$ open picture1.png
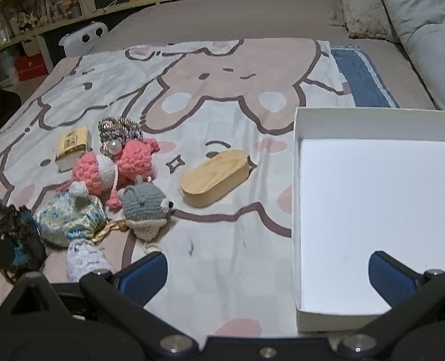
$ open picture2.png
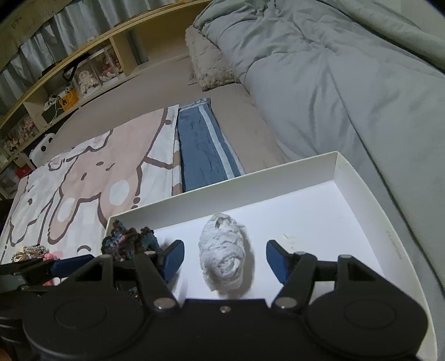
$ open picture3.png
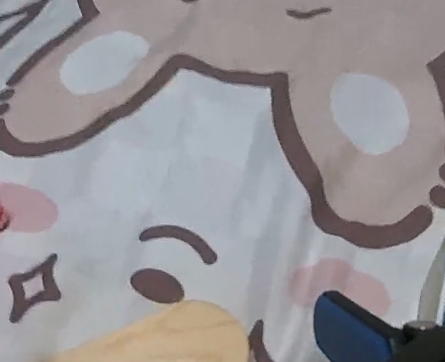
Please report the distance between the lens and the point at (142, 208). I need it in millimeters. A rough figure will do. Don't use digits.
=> two hundred thirty-eight millimetres
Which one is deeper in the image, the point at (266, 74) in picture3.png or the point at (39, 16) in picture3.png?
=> the point at (39, 16) in picture3.png
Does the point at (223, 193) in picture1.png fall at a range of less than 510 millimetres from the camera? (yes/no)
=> yes
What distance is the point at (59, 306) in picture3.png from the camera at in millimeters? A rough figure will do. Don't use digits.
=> two hundred four millimetres
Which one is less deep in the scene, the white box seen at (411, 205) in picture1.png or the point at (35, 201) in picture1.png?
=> the white box seen at (411, 205) in picture1.png
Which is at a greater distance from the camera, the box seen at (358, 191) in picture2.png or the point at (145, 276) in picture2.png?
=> the box seen at (358, 191) in picture2.png
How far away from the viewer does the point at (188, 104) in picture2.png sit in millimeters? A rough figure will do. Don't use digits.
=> five hundred twenty-five millimetres
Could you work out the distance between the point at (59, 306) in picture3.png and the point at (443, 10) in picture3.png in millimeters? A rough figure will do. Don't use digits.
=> three hundred nine millimetres
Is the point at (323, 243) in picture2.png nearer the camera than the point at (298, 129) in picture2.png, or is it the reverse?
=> the point at (323, 243) in picture2.png
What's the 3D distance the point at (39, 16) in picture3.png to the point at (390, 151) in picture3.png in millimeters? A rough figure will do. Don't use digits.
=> two hundred seventy-one millimetres
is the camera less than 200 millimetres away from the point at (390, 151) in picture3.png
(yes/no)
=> no
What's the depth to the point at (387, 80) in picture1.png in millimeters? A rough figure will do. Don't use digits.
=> five hundred forty millimetres
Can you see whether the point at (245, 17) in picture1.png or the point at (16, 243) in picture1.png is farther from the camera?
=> the point at (245, 17) in picture1.png
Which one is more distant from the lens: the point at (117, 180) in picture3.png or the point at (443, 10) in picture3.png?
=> the point at (443, 10) in picture3.png
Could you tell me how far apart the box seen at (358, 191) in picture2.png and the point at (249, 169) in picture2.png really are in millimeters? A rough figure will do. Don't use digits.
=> one hundred eighty-one millimetres
